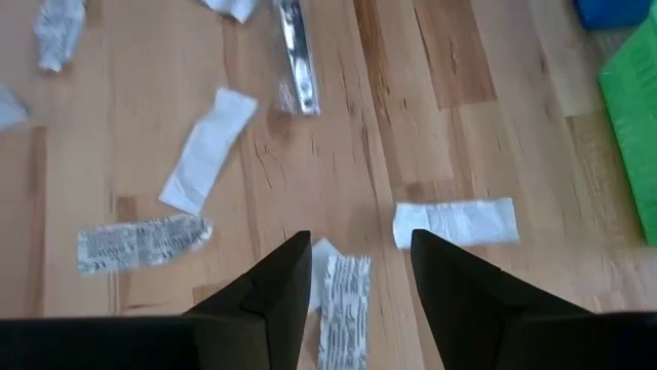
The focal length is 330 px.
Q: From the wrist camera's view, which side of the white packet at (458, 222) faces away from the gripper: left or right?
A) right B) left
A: A
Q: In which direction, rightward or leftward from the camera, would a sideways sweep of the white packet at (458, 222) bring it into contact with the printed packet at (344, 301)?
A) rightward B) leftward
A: B
